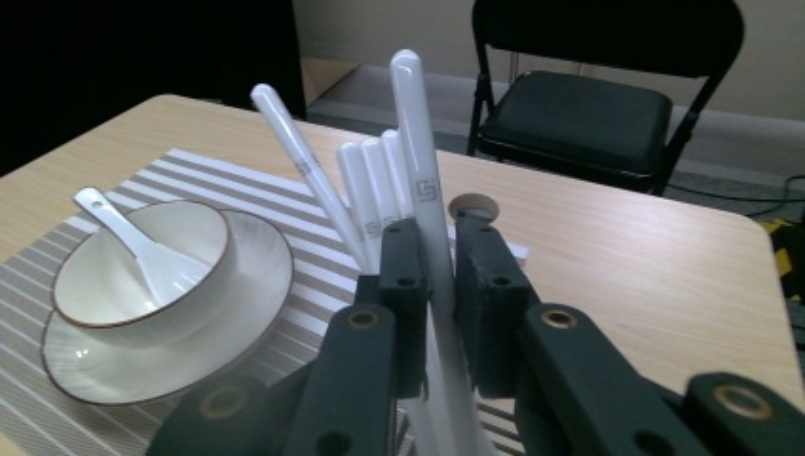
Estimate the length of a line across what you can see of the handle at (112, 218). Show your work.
True size ~ 6.5 cm
Endpoints: (81, 190), (144, 248)
Size in the image = sqrt((144 - 81)**2 + (248 - 190)**2) = 86 px
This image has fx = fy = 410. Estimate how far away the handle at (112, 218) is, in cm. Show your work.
Depth = focal length * true size / size in the image = 410 * 6.5 / 86 = 31.0 cm
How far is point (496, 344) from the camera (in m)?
0.077
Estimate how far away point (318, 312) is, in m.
0.330
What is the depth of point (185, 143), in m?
0.536
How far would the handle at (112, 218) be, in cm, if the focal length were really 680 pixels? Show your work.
Depth = focal length * true size / size in the image = 680 * 6.5 / 86 = 51.4 cm
